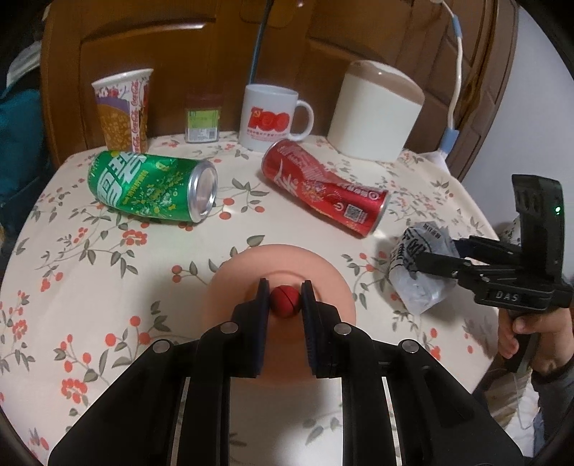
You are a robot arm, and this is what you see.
i need the depth for the spot at [159, 262]
Answer in cm. Return JSON.
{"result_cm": 17.0}
Is the spot at [286, 423] at a shallower depth than the spot at [406, 309]? Return JSON.
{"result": true}
What is the depth value of the spot at [272, 368] in cm? Return JSON.
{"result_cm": 9.9}
Depth to the spot at [419, 72], please. Answer in cm. Return JSON.
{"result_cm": 39.8}
the spot at [271, 117] or the spot at [453, 156] nearer to camera
Return JSON.
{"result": "spot at [271, 117]"}
Give an estimate of the distance between the spot at [406, 309] and the spot at [272, 368]. Answer in cm. Return JSON.
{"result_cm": 15.4}
